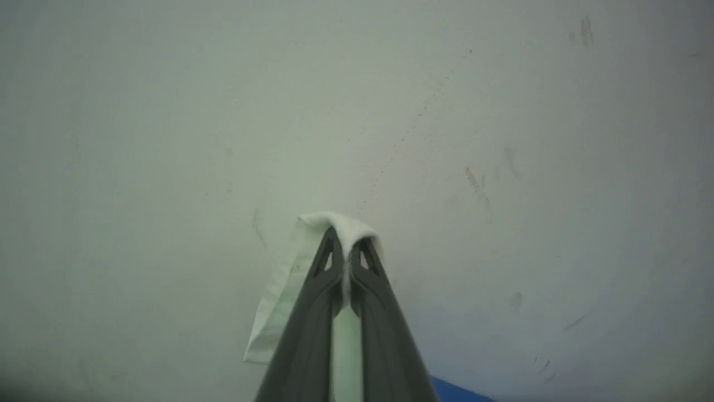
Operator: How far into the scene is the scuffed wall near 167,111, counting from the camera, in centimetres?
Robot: ~15.8 centimetres
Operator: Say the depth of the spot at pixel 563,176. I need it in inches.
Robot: ~7.1 inches
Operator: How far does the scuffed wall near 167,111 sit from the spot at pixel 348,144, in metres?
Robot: ~0.108 metres
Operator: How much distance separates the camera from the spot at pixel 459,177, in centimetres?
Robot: ~17.7 centimetres
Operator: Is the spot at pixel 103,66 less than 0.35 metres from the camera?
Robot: yes
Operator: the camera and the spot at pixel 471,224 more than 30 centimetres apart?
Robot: no
